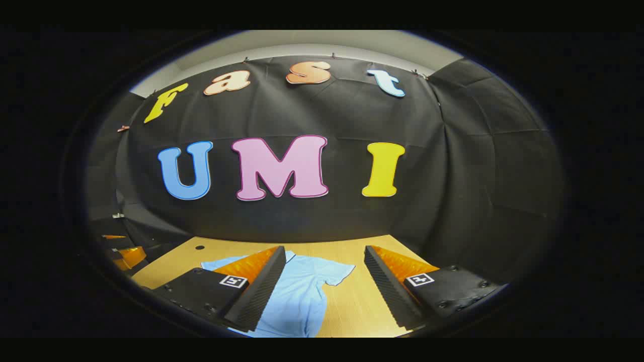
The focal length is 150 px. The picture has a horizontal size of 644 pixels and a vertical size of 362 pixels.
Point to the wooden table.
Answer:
(351, 306)

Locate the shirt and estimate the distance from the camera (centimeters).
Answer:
(302, 291), 38.2 centimeters

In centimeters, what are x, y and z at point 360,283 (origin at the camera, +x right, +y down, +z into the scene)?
(13.5, 35.9, 42.7)

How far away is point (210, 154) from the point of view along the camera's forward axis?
46.2cm

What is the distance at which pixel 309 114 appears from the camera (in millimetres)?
477

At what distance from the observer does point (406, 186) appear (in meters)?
0.658

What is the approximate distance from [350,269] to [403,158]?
22.76 inches

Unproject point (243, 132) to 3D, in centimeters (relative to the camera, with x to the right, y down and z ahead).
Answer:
(-28.9, -25.3, 45.9)

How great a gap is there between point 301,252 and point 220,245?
0.442 meters

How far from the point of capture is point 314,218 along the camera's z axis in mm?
666

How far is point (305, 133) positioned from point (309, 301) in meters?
0.636

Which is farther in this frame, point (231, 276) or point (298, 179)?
point (298, 179)

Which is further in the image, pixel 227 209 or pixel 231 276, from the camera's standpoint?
pixel 227 209

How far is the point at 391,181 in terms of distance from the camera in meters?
0.632

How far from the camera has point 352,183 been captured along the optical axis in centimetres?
61.6

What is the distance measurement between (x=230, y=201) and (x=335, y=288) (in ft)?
1.863

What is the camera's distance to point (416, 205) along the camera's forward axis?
2.187 ft

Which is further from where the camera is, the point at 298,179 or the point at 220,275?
the point at 298,179

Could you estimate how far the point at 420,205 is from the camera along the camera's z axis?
657mm
